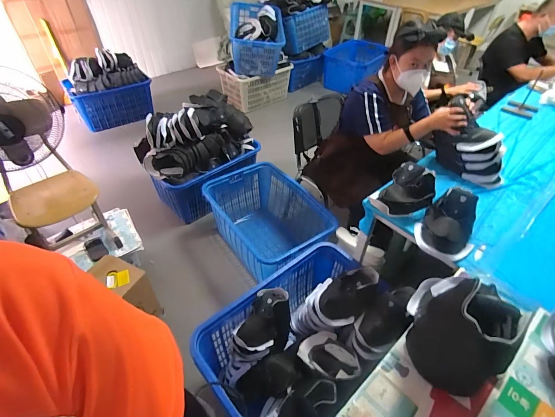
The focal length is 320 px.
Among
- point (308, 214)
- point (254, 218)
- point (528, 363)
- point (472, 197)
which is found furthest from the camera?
point (254, 218)

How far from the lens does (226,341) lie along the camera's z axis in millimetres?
1398

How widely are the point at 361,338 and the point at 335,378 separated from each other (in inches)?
7.35

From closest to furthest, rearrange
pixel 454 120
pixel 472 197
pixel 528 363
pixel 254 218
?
pixel 528 363 → pixel 472 197 → pixel 454 120 → pixel 254 218

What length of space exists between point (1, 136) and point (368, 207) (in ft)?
4.732

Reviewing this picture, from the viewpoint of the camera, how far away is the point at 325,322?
1324 mm

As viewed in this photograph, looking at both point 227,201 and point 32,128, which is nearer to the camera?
point 32,128

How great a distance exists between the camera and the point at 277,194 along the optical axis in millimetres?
2126

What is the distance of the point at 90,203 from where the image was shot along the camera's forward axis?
5.130 ft

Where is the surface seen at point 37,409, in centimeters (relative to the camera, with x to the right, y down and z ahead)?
(-14.8, 12.3, 19.4)

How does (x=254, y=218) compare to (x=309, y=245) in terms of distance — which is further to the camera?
(x=254, y=218)

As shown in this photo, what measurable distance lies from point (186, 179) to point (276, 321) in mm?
1096

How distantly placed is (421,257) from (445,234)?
2.895ft

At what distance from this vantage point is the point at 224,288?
1.941 m

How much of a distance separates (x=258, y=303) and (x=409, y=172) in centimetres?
82.3

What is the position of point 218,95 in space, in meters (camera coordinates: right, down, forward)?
(-0.370, -0.710, 1.987)

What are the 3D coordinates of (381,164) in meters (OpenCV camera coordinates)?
(0.549, -0.231, 1.661)

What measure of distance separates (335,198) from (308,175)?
228mm

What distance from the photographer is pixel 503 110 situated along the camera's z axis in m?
1.947

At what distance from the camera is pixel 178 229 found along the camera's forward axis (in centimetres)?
220.1

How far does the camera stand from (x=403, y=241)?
1.977 m

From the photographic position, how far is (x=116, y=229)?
184.3cm

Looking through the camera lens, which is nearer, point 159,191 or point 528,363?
point 528,363
